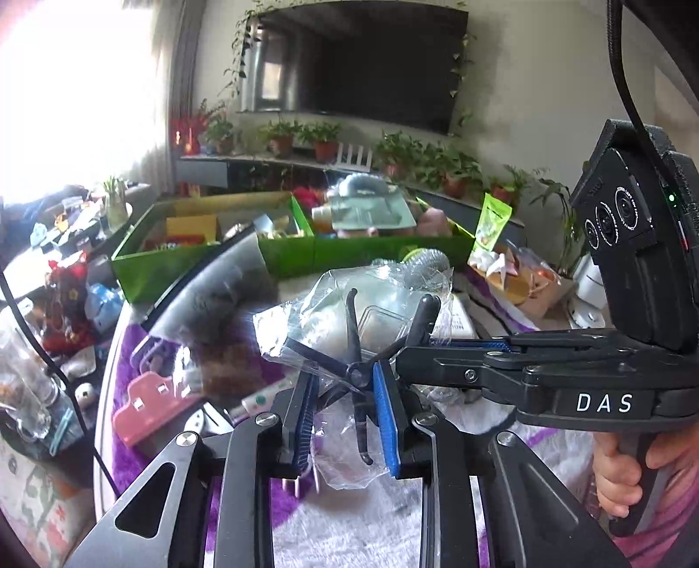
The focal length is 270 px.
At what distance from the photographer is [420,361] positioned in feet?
0.373

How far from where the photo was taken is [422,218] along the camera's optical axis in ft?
1.397

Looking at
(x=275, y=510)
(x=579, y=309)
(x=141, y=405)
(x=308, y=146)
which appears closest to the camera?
(x=275, y=510)

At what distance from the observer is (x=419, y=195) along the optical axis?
4.633ft

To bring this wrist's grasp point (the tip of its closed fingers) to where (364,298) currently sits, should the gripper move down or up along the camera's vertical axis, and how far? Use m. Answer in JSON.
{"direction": "up", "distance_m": 0.035}

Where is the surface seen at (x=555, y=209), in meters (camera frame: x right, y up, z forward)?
(1.285, 0.553, 1.237)

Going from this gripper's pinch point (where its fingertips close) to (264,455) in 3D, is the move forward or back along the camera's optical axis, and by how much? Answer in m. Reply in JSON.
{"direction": "back", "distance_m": 0.066}

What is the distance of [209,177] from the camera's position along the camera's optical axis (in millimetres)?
1844

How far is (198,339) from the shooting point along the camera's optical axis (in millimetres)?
223

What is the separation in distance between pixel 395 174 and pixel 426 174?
209 millimetres

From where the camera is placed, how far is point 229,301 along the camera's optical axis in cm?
25.1

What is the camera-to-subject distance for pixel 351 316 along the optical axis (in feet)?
0.468

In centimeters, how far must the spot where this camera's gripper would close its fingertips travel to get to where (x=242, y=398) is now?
12.9

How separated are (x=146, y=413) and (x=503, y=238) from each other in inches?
62.83

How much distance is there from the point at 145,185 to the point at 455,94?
2.071 metres

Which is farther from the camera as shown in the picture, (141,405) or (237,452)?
(141,405)

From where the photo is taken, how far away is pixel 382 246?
14.25 inches

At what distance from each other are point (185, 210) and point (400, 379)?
0.473m

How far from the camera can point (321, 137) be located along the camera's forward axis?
145.5cm

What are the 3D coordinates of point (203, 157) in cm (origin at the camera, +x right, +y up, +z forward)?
(-119.8, 117.2, 178.3)

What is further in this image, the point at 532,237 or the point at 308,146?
the point at 308,146

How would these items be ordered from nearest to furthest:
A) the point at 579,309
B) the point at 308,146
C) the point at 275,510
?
the point at 275,510 < the point at 579,309 < the point at 308,146

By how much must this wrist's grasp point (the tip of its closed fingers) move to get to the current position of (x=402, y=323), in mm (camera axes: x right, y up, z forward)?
(29, 21, 10)

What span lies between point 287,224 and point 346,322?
0.331 meters

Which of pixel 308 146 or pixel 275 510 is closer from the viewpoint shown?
pixel 275 510

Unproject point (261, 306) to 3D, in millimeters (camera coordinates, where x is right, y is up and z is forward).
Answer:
(-94, -8, 285)

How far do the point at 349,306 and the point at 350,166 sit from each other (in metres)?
1.654
